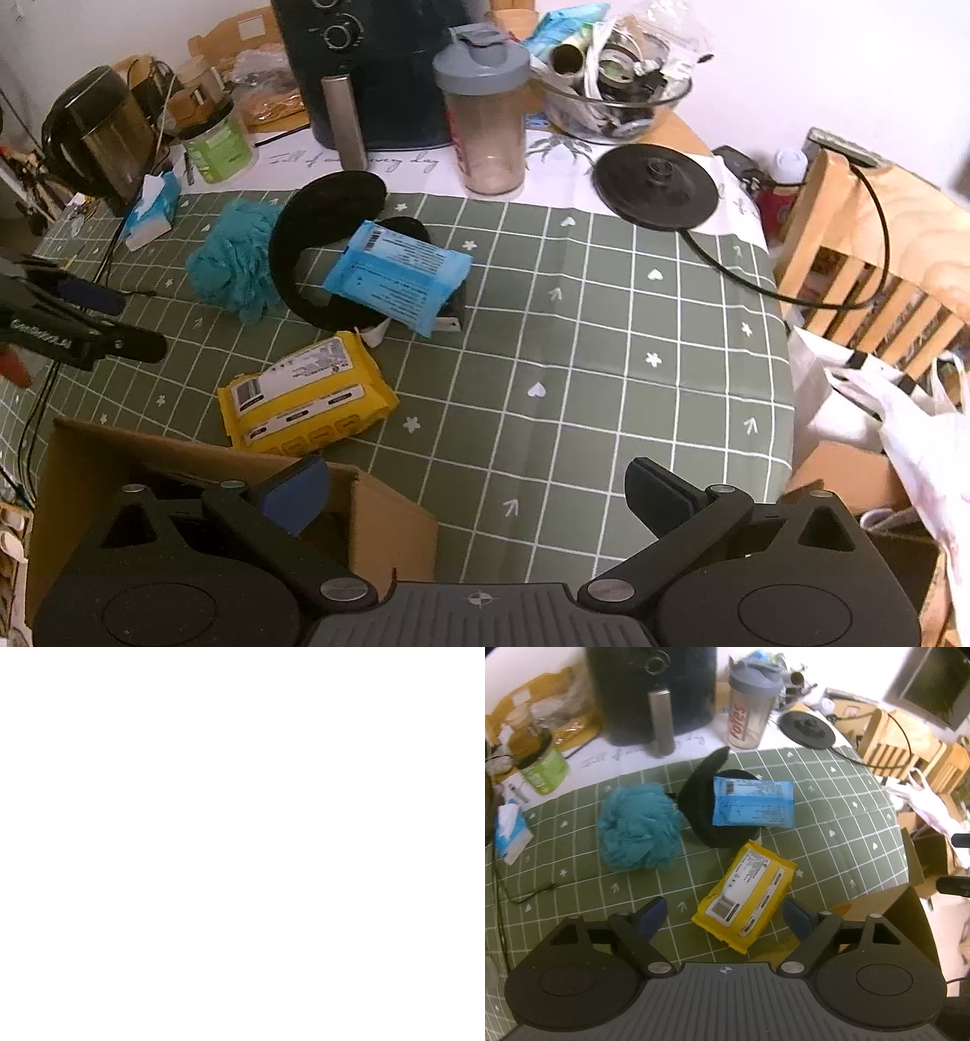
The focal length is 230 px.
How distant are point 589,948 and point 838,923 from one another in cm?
9.9

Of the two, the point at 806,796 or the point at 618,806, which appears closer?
the point at 618,806

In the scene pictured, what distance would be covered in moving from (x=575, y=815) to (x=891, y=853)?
63.3 centimetres

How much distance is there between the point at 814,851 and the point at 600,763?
45.4 centimetres

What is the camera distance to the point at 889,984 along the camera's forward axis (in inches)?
1.68

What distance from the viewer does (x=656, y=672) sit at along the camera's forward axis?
264 millimetres

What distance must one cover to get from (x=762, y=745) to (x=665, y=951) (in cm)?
43.6

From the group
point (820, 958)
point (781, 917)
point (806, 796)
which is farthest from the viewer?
point (806, 796)

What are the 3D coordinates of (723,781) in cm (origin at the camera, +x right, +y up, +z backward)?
(-0.3, 10.6, -34.0)

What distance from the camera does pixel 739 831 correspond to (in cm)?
33.4

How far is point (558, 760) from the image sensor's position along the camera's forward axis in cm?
32.7

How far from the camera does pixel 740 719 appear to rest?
0.353 meters

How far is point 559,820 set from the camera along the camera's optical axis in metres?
0.341

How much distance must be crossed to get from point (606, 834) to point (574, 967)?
9.60 inches

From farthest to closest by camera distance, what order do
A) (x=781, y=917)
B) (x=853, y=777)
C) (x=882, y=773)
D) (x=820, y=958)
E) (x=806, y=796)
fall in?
(x=882, y=773), (x=853, y=777), (x=806, y=796), (x=781, y=917), (x=820, y=958)

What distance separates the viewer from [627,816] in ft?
0.838

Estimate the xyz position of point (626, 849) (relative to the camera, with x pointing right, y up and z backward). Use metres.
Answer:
(-0.122, -0.001, -0.259)

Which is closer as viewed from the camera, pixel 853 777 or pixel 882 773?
pixel 853 777

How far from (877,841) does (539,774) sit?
26.82 inches

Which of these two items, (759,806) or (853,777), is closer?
(759,806)

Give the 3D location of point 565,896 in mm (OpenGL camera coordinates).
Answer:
(-259, -77, -294)

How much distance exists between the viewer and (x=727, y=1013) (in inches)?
1.70

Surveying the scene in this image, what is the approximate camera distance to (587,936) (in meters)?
0.071
